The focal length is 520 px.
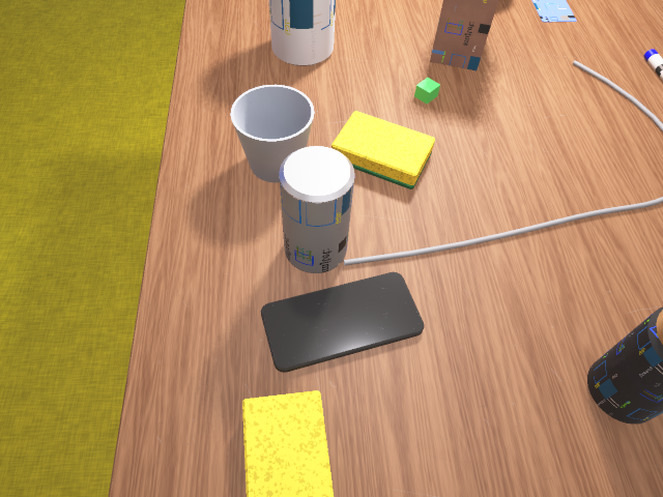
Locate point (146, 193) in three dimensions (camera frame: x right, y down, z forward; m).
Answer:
(-0.586, -0.176, 1.637)

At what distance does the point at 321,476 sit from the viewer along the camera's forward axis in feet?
1.32

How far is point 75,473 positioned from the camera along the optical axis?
1169mm

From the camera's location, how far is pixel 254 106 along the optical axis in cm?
58.8

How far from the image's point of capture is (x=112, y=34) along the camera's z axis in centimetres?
209.6

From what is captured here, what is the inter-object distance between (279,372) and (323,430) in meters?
0.07

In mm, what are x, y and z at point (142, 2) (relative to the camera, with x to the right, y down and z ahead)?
(-817, -1062, 2231)

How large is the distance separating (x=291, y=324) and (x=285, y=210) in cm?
10.9

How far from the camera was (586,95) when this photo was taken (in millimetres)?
709

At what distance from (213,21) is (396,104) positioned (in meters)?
0.32

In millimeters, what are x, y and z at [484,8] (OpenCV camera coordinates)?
(191, -301, 659)

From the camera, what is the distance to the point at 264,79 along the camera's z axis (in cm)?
70.7

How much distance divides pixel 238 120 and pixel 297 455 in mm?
351

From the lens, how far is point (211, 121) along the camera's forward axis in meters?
0.66

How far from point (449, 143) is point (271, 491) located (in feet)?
1.47

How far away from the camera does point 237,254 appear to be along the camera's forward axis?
21.49 inches

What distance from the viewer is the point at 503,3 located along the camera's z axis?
0.83 metres

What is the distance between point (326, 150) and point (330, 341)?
175 millimetres
